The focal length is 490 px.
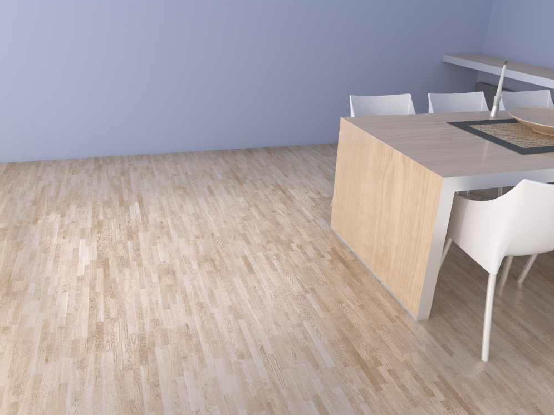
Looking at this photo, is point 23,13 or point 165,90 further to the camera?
point 165,90

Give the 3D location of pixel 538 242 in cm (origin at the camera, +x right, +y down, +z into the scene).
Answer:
(105, 14, 199)

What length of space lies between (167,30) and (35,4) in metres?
0.96

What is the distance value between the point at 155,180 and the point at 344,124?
165 centimetres

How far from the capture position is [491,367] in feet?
6.73

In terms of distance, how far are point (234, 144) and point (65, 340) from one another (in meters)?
2.77

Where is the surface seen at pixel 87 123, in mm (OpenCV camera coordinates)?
(-1570, -700, 4087)

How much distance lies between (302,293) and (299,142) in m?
2.51

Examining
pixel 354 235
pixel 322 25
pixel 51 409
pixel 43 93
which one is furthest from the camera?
pixel 322 25

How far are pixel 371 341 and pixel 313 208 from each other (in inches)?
55.2

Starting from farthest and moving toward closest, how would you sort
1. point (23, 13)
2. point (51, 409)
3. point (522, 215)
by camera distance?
point (23, 13) → point (522, 215) → point (51, 409)

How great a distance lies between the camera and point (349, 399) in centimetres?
186

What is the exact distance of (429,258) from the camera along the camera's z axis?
218 centimetres

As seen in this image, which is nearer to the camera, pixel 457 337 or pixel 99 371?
pixel 99 371

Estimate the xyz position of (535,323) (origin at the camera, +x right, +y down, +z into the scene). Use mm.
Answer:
(1219, 548, 2336)

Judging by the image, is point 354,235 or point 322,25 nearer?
point 354,235

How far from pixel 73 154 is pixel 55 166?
0.74 feet

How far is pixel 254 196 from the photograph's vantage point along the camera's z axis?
359 centimetres

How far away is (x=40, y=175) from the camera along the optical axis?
3787 millimetres

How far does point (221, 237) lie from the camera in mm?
2992

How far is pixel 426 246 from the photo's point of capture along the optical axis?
218 cm

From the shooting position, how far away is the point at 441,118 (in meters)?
2.94

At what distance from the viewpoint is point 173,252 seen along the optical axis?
9.18 ft
